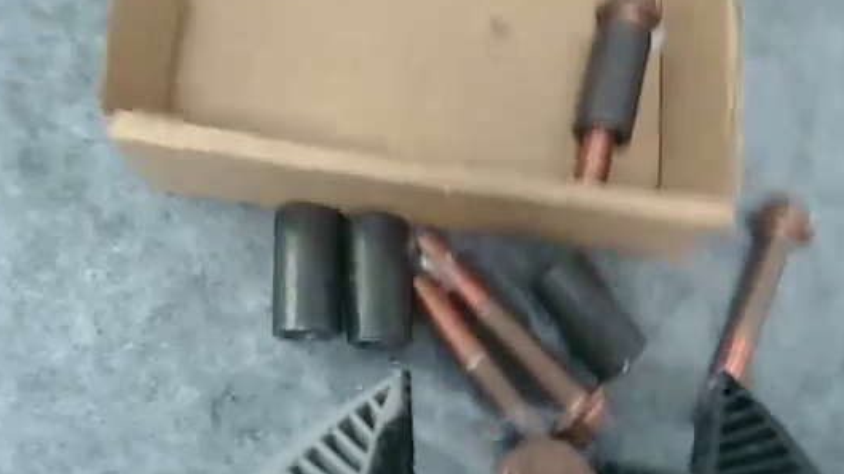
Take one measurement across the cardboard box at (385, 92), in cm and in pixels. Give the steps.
True size: about 16.1 cm
Edges: (101, 92), (739, 92)
Size in pixels = 739 - 101 = 638 px
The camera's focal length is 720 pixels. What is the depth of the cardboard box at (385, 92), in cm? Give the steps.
Distance from the camera = focal length * true size / size in pixels = 720 * 16.1 / 638 = 18.2 cm
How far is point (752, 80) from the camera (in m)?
0.25
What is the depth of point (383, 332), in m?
0.19
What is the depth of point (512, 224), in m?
0.20
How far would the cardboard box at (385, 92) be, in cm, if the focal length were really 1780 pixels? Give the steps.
Distance from the camera = focal length * true size / size in pixels = 1780 * 16.1 / 638 = 44.9 cm
